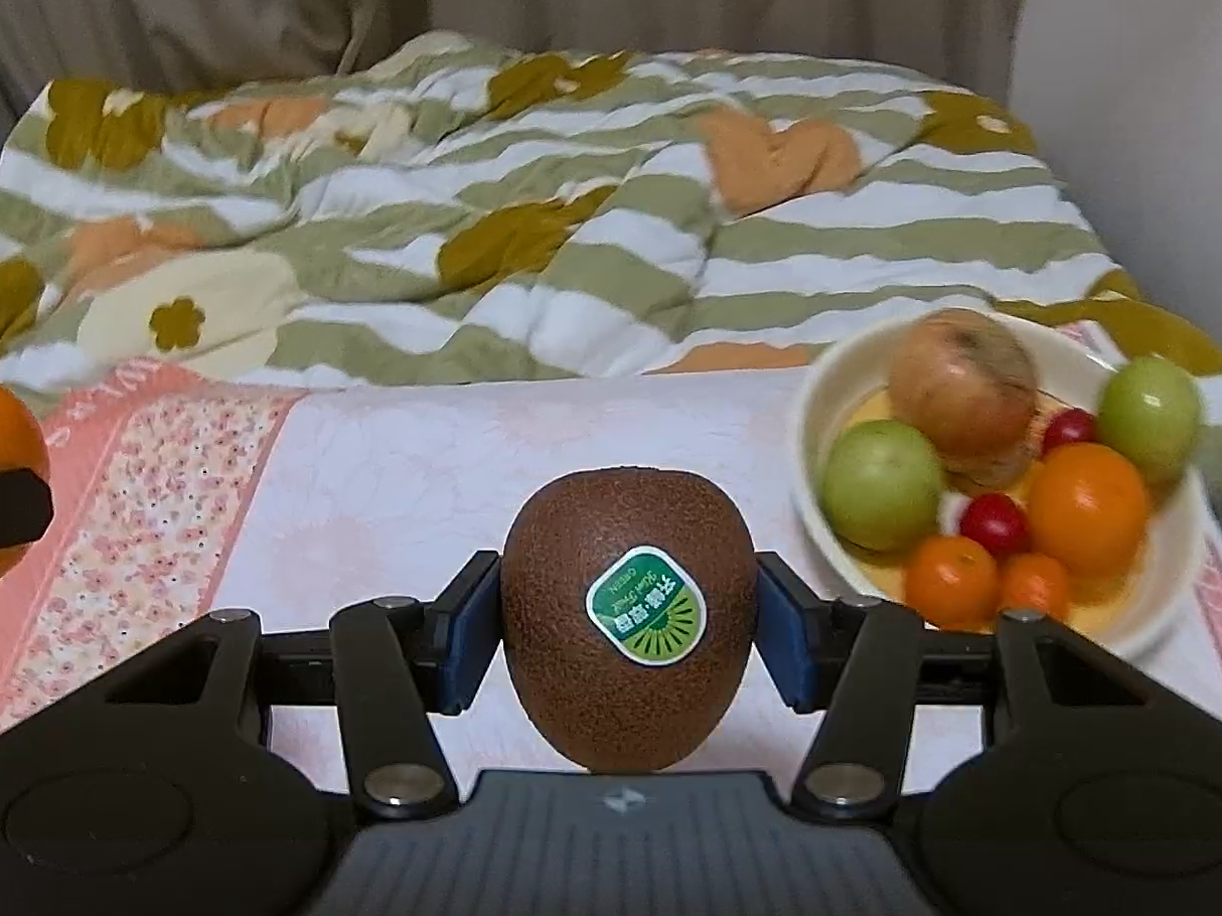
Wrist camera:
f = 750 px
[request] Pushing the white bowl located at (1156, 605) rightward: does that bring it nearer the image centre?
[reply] No
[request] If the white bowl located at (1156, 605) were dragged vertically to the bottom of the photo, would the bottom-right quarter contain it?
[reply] Yes
